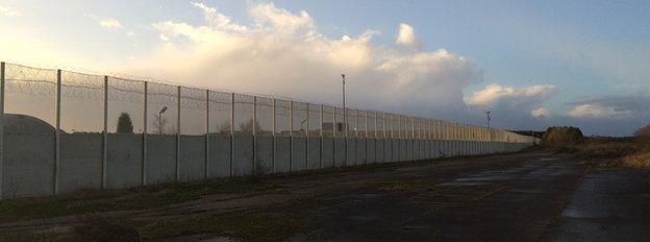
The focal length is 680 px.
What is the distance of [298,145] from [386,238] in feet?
84.6

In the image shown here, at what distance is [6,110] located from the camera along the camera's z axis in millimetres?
19125

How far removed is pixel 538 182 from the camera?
27.9 metres

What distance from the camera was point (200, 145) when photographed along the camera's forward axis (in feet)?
92.6

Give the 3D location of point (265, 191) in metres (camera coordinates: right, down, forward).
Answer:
(-2.02, 2.37, 22.94)

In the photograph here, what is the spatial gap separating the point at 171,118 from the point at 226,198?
302 inches

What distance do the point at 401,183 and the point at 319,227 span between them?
14128mm

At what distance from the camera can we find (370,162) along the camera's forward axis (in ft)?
162

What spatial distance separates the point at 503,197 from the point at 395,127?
38.5 m

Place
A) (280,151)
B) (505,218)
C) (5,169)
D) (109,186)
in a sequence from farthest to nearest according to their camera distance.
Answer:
(280,151) > (109,186) > (5,169) > (505,218)

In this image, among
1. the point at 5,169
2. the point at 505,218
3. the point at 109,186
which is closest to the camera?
the point at 505,218

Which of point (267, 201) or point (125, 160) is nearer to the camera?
point (267, 201)

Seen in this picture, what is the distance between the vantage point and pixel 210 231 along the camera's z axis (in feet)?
41.1

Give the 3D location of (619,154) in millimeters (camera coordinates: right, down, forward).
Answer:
(28643, 3295, 66188)

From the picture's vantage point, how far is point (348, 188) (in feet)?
79.4

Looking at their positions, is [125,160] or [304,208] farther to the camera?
[125,160]

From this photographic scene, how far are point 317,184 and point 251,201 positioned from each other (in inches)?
321

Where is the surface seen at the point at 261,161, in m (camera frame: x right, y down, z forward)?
(-3.07, 1.95, 33.12)

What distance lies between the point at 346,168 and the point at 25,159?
24263 mm

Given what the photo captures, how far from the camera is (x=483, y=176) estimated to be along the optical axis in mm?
32156

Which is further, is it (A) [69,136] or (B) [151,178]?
(B) [151,178]

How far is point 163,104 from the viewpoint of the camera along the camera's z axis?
1040 inches

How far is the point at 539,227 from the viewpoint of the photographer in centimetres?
1306
